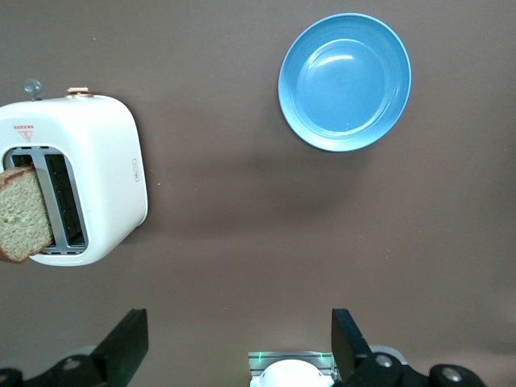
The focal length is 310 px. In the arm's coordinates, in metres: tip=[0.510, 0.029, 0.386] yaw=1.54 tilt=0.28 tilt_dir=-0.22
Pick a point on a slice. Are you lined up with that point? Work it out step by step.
Slice: pixel (26, 230)
Going straight down, the gripper lands at: (266, 150)
Offset right in the image ≈ -0.292 m
Offset up in the image ≈ -0.051 m
Image right, in the arm's axes = (cos(yaw), sin(yaw)) = (cos(1.54), sin(1.54)) = (0.031, 1.000)
Image up, in the arm's axes = (-sin(yaw), cos(yaw)) = (-1.000, 0.031)
Move = offset right × image right + offset up × image up = -0.292 × (0.031, 1.000) + (-0.051) × (-1.000, 0.031) = (0.042, -0.294) m
Goal = tip + move = (0.510, 0.029) + (0.042, -0.294) = (0.552, -0.265) m
Length of the move = √(0.042² + (-0.294)²) = 0.297 m
Lined up (within 0.02 m)? 0.297 ≥ 0.02, so no
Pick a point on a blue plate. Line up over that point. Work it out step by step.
Blue plate: pixel (347, 76)
Going straight down, the gripper lands at: (266, 150)
Offset right in the image ≈ 0.127 m
Offset up in the image ≈ 0.115 m
Image right, in the arm's axes = (cos(yaw), sin(yaw)) = (cos(1.54), sin(1.54)) = (0.031, 1.000)
Image up, in the arm's axes = (-sin(yaw), cos(yaw)) = (-1.000, 0.031)
Move = offset right × image right + offset up × image up = 0.127 × (0.031, 1.000) + 0.115 × (-1.000, 0.031) = (-0.111, 0.131) m
Goal = tip + move = (0.510, 0.029) + (-0.111, 0.131) = (0.399, 0.160) m
Length of the move = √((-0.111)² + 0.131²) = 0.172 m
Already lined up (within 0.02 m)? 0.172 ≥ 0.02, so no
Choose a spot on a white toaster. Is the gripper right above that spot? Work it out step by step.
White toaster: pixel (77, 137)
Going straight down, the gripper lands at: (266, 150)
Offset right in the image ≈ -0.222 m
Offset up in the image ≈ 0.055 m
Image right, in the arm's axes = (cos(yaw), sin(yaw)) = (cos(1.54), sin(1.54)) = (0.031, 1.000)
Image up, in the arm's axes = (-sin(yaw), cos(yaw)) = (-1.000, 0.031)
Move = offset right × image right + offset up × image up = -0.222 × (0.031, 1.000) + 0.055 × (-1.000, 0.031) = (-0.062, -0.220) m
Goal = tip + move = (0.510, 0.029) + (-0.062, -0.220) = (0.448, -0.191) m
Length of the move = √((-0.062)² + (-0.220)²) = 0.229 m
Lined up (within 0.02 m)? 0.229 ≥ 0.02, so no
